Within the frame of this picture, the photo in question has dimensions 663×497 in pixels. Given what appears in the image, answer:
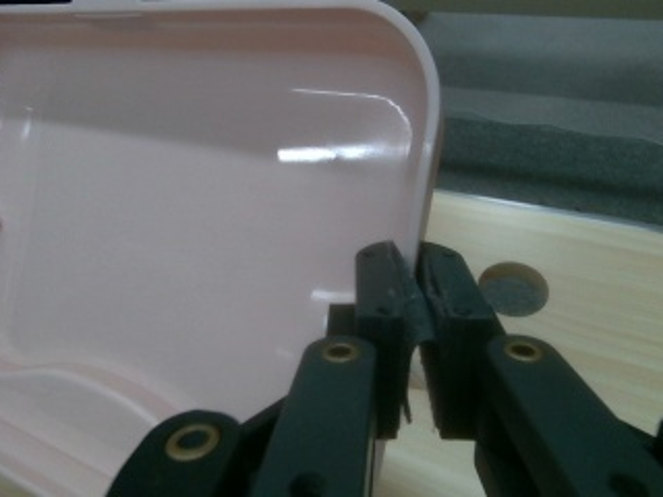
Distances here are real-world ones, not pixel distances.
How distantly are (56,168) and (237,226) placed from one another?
0.306 feet

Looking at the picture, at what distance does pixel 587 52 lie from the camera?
163.3cm

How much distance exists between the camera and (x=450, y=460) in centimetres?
25.2

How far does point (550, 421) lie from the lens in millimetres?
52

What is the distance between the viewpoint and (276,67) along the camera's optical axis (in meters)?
0.165

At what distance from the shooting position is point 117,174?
0.194m

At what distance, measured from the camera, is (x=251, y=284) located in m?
0.169

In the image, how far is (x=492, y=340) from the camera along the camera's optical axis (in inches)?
2.79

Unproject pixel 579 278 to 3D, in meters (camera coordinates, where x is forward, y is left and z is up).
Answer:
(0.312, -0.178, -0.022)

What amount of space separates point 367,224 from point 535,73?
175.0cm

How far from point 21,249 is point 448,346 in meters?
0.205

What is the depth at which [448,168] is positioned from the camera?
53.68 inches

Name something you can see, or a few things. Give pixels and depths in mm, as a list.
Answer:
- lid (162, 208): 185 mm

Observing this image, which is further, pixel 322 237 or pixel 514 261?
pixel 514 261

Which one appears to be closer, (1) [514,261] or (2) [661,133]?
(1) [514,261]

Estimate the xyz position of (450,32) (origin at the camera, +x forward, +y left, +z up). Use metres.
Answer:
(1.911, -0.517, 0.939)

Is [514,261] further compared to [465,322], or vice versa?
[514,261]

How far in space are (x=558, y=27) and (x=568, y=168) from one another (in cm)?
88.4
